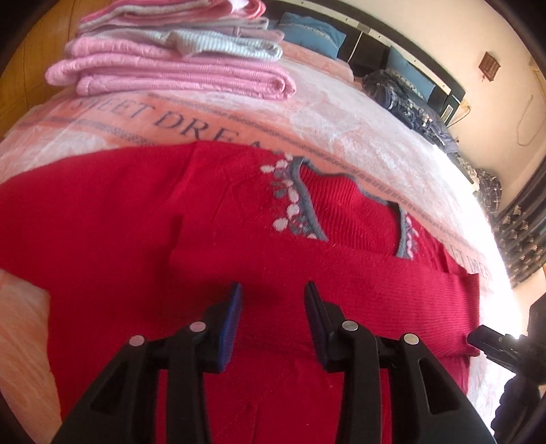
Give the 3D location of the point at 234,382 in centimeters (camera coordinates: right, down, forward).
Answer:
(-2.1, 8.5, 9.5)

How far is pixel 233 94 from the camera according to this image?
30.8cm

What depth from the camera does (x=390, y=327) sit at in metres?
0.143

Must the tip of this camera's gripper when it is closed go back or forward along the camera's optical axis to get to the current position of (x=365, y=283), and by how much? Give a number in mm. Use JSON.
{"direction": "forward", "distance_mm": 28}

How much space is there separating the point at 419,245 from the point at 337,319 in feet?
0.697

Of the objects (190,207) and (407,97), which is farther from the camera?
(407,97)

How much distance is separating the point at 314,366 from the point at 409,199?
1.033 ft

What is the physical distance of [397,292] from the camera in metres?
0.164

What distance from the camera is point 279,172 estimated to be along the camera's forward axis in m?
0.206

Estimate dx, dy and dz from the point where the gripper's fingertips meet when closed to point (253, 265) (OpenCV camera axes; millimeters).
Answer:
(-13, -12, 12)

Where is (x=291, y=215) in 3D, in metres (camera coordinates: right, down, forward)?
(0.017, -0.015, 0.180)

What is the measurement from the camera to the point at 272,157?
0.215 m

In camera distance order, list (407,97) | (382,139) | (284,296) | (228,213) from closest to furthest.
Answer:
(284,296) → (228,213) → (382,139) → (407,97)

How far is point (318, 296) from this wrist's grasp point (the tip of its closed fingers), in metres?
0.035

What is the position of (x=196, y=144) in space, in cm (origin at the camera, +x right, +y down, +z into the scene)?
(-7.8, -8.9, 19.1)

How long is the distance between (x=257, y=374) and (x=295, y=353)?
28 mm

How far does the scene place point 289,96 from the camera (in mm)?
345

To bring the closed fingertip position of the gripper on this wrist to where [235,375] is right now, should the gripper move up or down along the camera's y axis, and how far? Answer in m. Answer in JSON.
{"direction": "down", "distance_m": 0.047}

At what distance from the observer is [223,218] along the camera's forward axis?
6.23 inches

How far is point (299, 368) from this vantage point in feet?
0.360

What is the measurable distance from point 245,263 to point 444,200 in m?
0.537

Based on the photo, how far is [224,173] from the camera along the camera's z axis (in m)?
0.185

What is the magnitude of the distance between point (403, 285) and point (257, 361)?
153 mm

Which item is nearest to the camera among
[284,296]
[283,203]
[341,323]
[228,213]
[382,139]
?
[341,323]

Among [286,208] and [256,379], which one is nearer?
[256,379]

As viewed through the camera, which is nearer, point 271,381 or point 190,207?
point 271,381

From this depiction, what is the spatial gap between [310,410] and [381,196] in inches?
10.42
